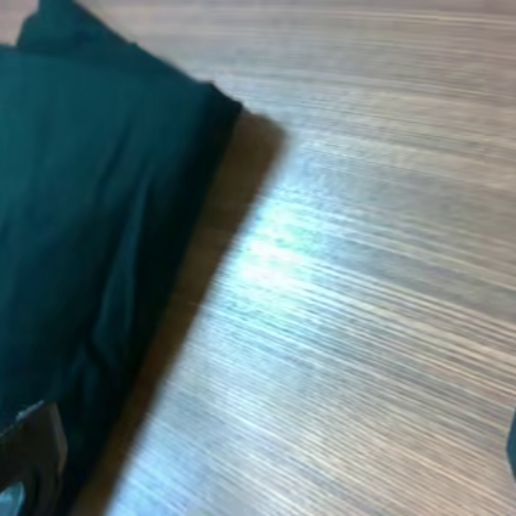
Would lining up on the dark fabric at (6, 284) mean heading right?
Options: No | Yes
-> No
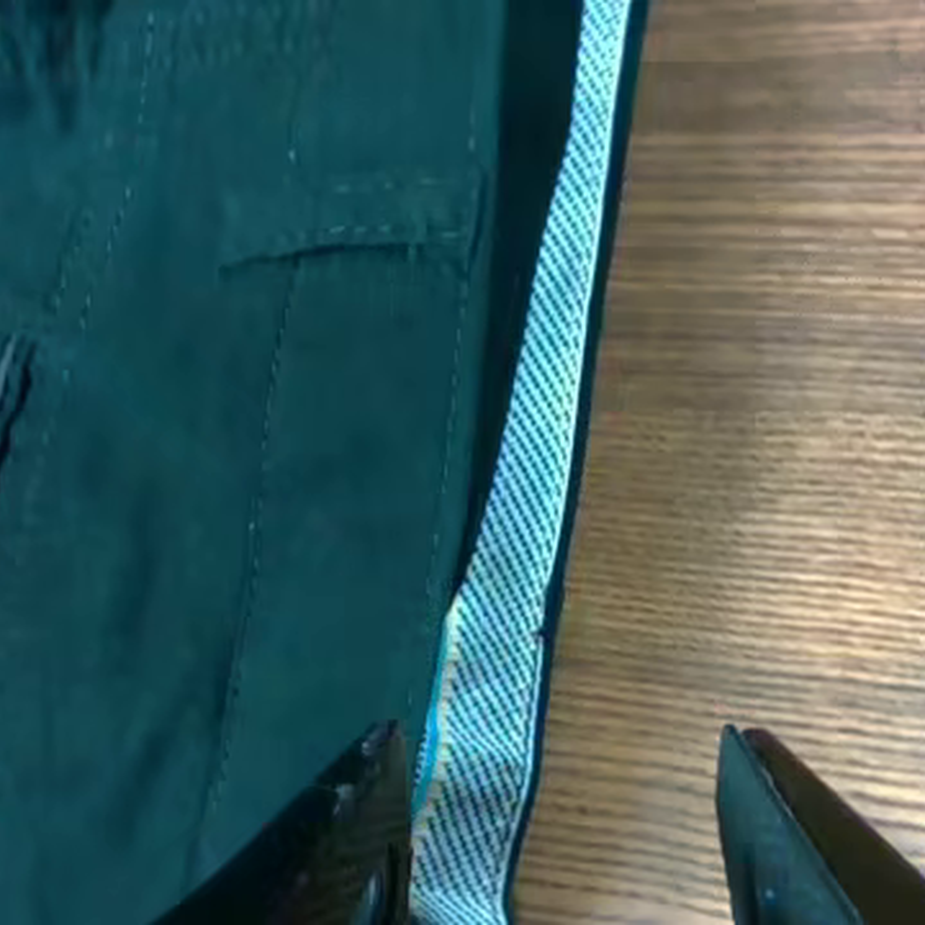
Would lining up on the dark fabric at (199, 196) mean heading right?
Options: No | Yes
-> No
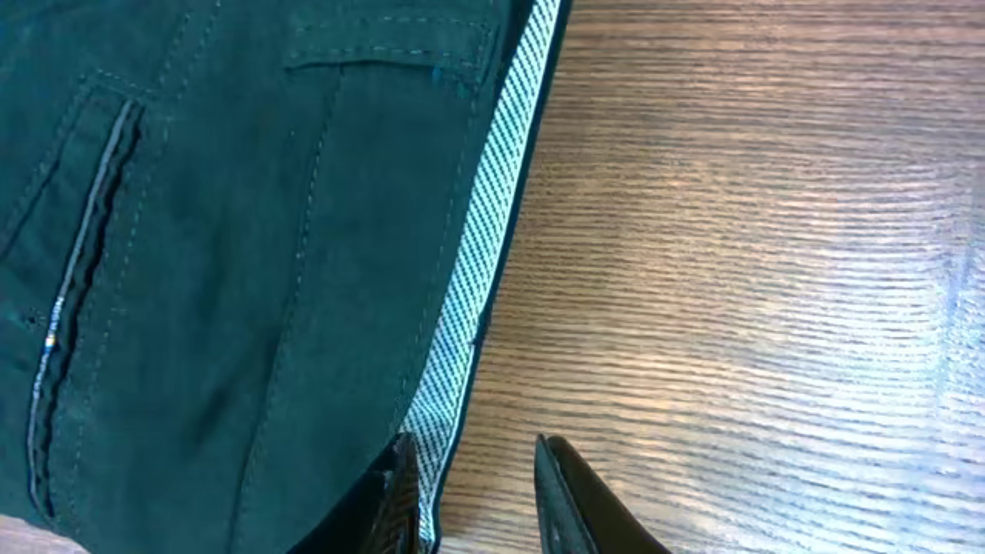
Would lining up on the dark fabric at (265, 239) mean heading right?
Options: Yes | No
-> No
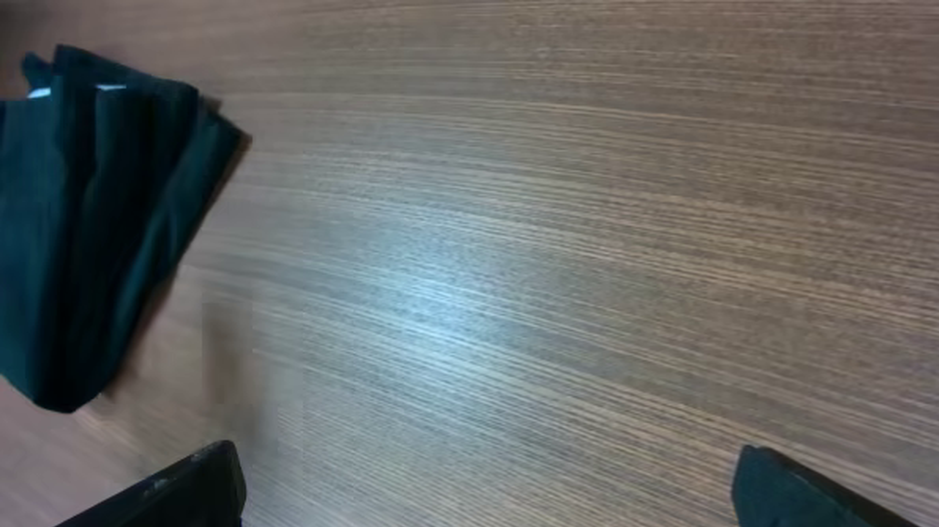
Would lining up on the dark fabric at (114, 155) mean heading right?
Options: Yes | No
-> No
